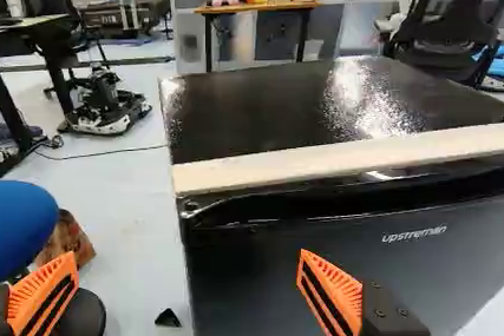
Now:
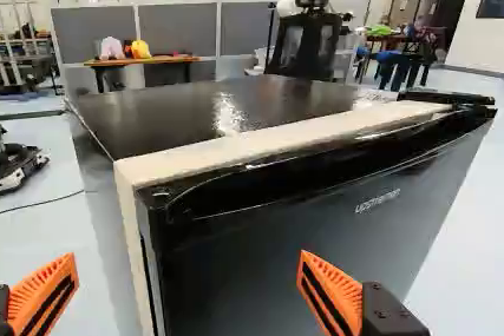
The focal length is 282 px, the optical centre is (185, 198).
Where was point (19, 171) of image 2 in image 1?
[126, 117]
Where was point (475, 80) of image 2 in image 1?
out of view
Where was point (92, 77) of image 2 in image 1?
[202, 24]
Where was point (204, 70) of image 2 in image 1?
[328, 16]
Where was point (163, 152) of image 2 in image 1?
[208, 162]
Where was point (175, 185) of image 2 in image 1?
[207, 197]
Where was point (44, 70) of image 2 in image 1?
[160, 12]
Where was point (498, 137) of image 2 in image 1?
out of view
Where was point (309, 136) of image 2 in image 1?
[348, 163]
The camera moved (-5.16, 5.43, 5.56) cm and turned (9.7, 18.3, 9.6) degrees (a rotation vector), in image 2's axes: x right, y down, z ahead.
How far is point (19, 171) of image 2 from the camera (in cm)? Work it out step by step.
Match in image 1: (126, 117)
Lens distortion: small
With the camera's turn undone = (126, 117) rotated by (-9.7, -18.3, -9.6) degrees = (15, 180)
Parallax in y = 180 - 171 = 9 px, too small to triangulate
Estimated depth ≈ 187.0 cm
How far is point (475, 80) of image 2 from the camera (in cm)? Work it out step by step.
Match in image 1: out of view, so can't triangulate
Estimated depth ≈ 466.3 cm
